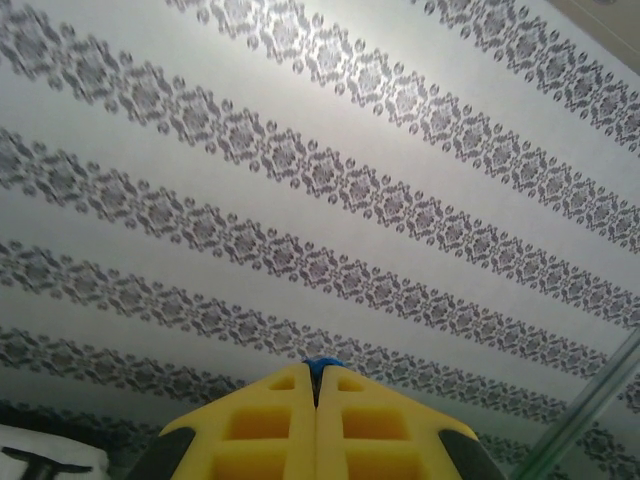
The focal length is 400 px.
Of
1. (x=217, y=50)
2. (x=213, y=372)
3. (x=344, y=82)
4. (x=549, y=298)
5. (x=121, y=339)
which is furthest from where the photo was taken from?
(x=549, y=298)

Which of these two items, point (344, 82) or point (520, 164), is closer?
point (344, 82)

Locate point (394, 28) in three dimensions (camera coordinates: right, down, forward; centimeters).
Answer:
(10.1, -26.7, 48.5)

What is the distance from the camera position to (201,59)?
1.493 ft

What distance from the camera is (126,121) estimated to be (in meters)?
0.465

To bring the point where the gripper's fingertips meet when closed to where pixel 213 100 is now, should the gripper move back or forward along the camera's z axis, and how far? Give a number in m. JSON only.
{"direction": "forward", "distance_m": 0.382}

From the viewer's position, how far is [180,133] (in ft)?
1.586

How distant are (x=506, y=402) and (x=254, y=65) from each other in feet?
2.636

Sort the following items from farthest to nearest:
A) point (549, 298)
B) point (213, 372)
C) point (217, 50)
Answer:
1. point (549, 298)
2. point (213, 372)
3. point (217, 50)

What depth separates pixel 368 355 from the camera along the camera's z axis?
692 millimetres

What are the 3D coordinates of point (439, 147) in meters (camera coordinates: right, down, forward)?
(0.180, -0.137, 0.561)

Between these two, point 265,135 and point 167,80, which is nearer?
point 167,80

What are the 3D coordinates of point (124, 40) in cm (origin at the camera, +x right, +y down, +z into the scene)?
(-21.0, -22.5, 43.2)

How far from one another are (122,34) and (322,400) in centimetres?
48.8

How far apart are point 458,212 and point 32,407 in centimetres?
72.4

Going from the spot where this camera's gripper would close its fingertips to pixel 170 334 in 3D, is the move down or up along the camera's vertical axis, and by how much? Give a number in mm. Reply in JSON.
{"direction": "down", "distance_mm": 104}

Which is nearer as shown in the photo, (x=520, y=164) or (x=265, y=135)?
(x=265, y=135)

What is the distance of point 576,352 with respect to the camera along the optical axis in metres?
0.793

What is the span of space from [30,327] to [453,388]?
28.64 inches

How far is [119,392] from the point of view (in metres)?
0.620

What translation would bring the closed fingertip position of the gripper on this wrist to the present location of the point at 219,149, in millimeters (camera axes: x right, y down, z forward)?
(-121, -154, 407)

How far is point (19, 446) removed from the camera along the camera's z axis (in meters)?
0.488

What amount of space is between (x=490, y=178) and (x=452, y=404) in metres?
0.464

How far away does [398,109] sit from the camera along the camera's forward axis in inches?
20.77

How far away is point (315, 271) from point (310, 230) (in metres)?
0.068

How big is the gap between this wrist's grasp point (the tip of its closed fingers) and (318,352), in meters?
0.593

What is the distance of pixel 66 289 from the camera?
0.535 m
